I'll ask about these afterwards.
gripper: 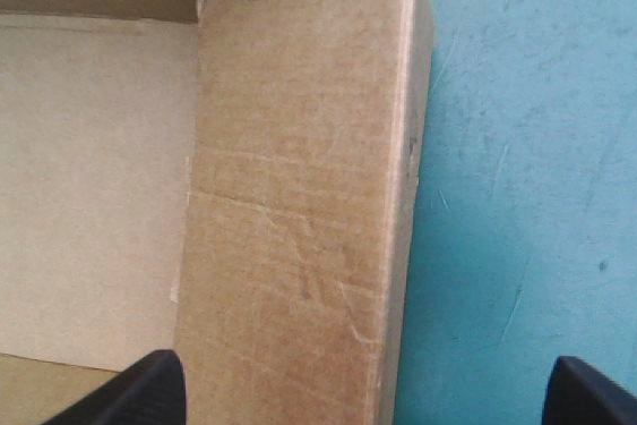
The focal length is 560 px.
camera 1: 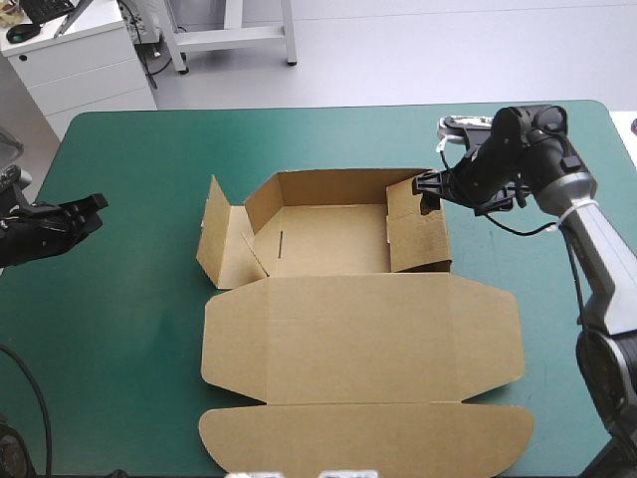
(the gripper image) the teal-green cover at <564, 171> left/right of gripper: Right.
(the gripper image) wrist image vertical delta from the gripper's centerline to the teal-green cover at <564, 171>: Up: 16 mm.
